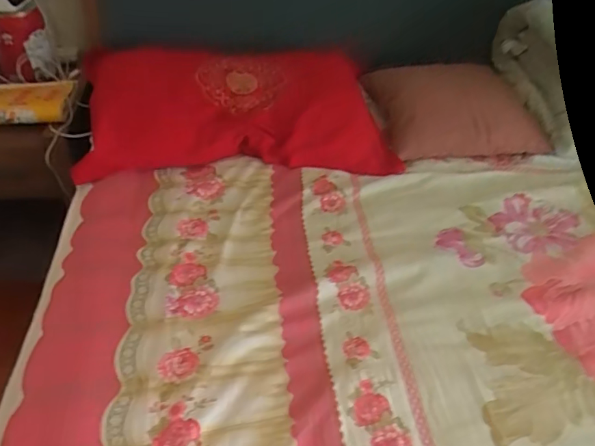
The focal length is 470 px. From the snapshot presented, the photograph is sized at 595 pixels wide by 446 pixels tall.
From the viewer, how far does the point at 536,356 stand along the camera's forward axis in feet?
2.500

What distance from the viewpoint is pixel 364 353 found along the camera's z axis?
0.744m

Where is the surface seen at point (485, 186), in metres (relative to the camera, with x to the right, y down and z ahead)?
(0.426, -0.083, 1.070)

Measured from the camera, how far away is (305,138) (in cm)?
106.9

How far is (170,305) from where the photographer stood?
0.764 metres

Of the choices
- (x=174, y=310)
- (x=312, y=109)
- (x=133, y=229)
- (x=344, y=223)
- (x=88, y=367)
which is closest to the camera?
(x=88, y=367)

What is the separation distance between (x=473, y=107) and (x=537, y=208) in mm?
308

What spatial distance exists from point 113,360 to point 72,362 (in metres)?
0.058

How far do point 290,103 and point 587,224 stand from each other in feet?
2.324

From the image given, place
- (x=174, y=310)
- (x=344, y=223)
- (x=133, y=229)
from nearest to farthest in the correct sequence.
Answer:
(x=174, y=310), (x=133, y=229), (x=344, y=223)

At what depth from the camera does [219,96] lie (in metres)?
1.109

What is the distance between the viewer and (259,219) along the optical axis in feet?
3.086

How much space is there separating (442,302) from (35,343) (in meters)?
0.659

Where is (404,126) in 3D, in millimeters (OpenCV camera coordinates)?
(263, -237, 1157)

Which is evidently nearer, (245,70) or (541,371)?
(541,371)

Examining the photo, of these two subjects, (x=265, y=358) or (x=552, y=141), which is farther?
(x=552, y=141)

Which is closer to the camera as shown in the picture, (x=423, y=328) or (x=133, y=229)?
(x=423, y=328)

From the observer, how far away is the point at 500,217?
1.004 meters

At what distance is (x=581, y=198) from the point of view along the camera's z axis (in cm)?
107.1

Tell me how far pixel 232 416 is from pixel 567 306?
608 mm

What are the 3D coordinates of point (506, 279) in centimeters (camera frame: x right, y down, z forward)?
(38.7, 10.5, 87.4)

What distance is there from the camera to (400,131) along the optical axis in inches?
45.46

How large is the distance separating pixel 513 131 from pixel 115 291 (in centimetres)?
97.4
